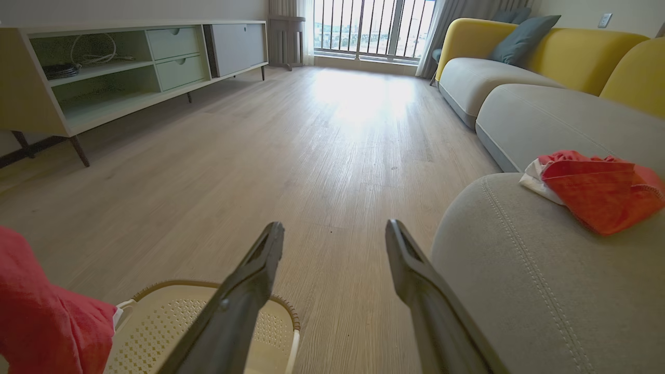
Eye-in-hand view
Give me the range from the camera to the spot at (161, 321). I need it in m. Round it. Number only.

0.41

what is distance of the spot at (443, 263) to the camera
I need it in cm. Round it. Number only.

49

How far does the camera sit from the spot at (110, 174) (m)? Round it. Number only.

1.03

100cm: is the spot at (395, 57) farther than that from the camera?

yes

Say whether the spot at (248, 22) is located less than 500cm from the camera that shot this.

yes

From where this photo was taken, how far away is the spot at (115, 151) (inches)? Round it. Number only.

47

